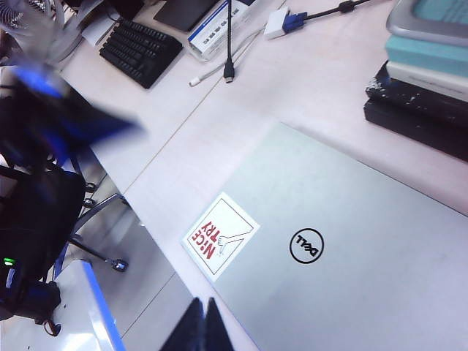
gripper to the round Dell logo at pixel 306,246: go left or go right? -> right
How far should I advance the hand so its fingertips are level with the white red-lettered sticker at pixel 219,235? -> 28.1 centimeters
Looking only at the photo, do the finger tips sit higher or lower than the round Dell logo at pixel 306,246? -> lower
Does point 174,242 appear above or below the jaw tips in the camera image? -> above
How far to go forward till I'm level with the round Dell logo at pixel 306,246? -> 21.9 centimeters
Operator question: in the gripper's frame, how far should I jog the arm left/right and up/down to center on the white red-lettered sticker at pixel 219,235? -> 2.3 centimeters to the left and 22.7 centimeters down
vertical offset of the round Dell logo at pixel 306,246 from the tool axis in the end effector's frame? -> 18.5 centimeters down
